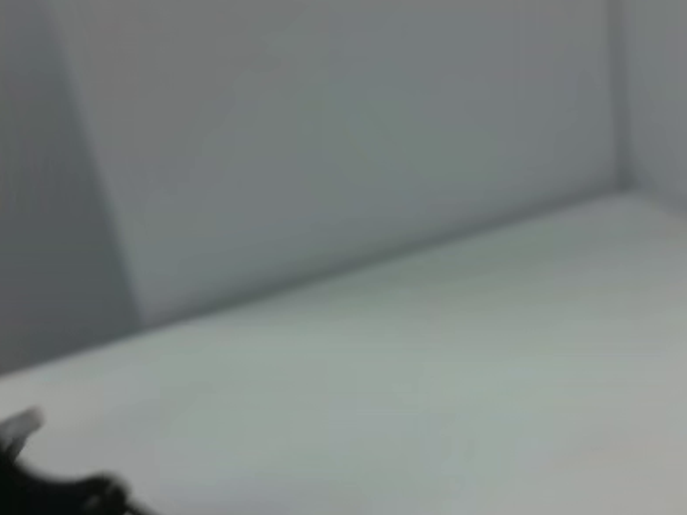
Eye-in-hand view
Which is farther from the spot the photo was taken from, the point at x=510, y=431 or the point at x=25, y=496? Use a full sentence. Of the point at x=510, y=431 and the point at x=25, y=496, the one with the larger depth is the point at x=510, y=431.
Work out how far the point at x=266, y=248 is from the camera's viewpoint. Use a full sentence. The camera depth at the point at x=266, y=248 is 0.82 metres.
Can you tell how far the point at x=621, y=201 is from the camera? Use a full sentence. From where the picture was taken, the point at x=621, y=201 is about 0.84 metres away.
camera to the point at x=643, y=79 distance pls
Use a full sentence. The distance from the camera to the point at x=643, y=79 comes out to 0.80 metres.
Range to the point at x=510, y=364? Use a full sentence. Looking through the camera, the point at x=510, y=364 is about 0.63 metres away.
The point at x=97, y=239 is how far from the camera? Use a full sentence. From the viewpoint of this photo, the point at x=97, y=239 is 1.00 metres away.
What's the length of the vector from the point at x=643, y=79 to the point at x=97, y=239? Use a full sentence. From the point at x=643, y=79 to the point at x=97, y=239 it is 0.51 metres.
